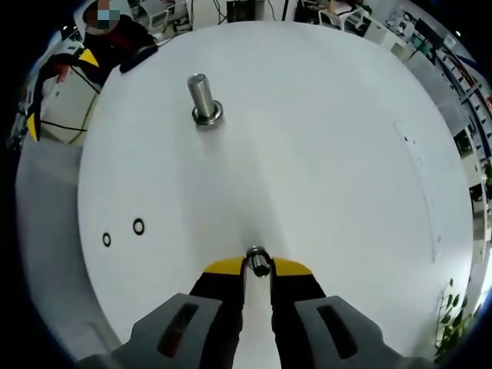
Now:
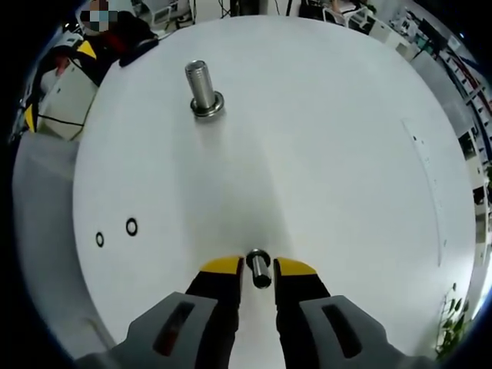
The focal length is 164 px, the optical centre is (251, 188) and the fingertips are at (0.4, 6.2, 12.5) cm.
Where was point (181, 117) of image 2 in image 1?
[183, 124]
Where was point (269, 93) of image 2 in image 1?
[266, 100]
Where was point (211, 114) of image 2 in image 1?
[211, 123]
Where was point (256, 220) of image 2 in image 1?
[253, 221]
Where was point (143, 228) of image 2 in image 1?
[149, 227]
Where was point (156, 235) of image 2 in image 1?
[161, 236]
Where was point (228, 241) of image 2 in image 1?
[228, 240]
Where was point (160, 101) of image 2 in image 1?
[162, 108]
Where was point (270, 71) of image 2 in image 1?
[267, 77]
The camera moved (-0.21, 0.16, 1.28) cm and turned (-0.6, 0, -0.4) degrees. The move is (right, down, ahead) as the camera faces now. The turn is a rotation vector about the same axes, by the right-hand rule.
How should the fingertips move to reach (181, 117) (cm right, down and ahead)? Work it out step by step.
In image 1: (183, 124)
Lens distortion: too large to triangulate
Depth ≈ 16.4 cm
Right of the camera ≈ -8.0 cm
Down from the camera ≈ -8.2 cm
From the fingertips = (right, down, depth) − fingertips = (-8.0, -8.2, 16.4) − (0.4, 6.2, 12.5) = (-8.4, -14.4, 3.9) cm
Between the fingers? no
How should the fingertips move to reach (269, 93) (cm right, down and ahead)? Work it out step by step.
In image 1: (266, 100)
Lens distortion: too large to triangulate
Depth ≈ 17.3 cm
Right of the camera ≈ 2.2 cm
Down from the camera ≈ -11.5 cm
From the fingertips = (right, down, depth) − fingertips = (2.2, -11.5, 17.3) − (0.4, 6.2, 12.5) = (1.8, -17.7, 4.8) cm
Between the fingers? no
